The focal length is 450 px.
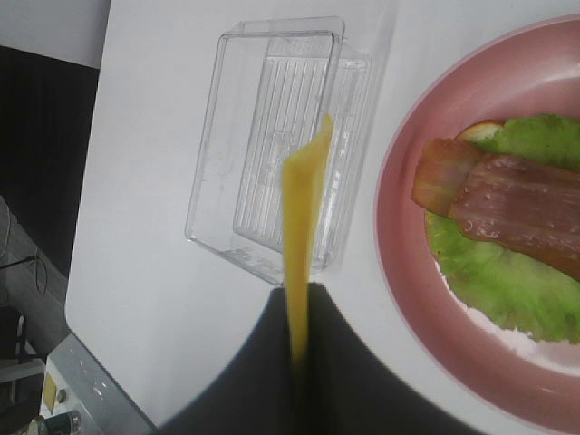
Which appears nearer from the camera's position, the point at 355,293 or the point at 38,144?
the point at 355,293

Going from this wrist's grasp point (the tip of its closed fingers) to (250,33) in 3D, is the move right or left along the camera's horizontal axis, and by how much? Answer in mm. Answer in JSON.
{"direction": "left", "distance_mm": 33}

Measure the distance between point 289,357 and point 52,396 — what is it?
1494mm

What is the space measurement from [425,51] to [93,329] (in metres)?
0.563

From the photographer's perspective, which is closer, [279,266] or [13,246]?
[279,266]

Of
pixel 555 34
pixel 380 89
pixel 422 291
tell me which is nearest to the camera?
pixel 555 34

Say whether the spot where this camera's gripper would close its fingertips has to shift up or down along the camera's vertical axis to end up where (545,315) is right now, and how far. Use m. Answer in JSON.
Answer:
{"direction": "down", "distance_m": 0.027}

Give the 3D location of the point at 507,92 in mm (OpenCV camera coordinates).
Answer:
(131, -65, 275)

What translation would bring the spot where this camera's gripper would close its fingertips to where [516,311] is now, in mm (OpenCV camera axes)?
(120, 27, 123)

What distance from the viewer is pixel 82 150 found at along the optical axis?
89.1 cm

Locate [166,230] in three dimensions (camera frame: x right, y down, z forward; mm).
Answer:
(-143, 34, 526)

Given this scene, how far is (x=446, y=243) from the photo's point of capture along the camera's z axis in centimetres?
26.7

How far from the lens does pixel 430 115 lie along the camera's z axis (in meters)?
0.290

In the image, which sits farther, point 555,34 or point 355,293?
point 355,293

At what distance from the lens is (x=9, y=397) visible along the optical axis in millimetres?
2831

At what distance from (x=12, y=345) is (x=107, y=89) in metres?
2.785

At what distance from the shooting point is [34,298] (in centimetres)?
273.0

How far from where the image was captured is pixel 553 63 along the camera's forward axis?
25.9cm

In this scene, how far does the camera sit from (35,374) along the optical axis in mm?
2707

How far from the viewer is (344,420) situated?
6.3 centimetres

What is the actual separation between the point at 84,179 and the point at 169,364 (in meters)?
0.321

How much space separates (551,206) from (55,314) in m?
2.773

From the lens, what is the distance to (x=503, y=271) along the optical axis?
0.813 ft

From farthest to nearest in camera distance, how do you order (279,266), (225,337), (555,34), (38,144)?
(38,144), (225,337), (279,266), (555,34)

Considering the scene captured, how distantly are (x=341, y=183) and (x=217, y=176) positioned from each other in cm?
13.4

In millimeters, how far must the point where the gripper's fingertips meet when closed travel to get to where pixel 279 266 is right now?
251

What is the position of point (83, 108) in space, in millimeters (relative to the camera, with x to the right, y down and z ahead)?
(-398, -181, 885)
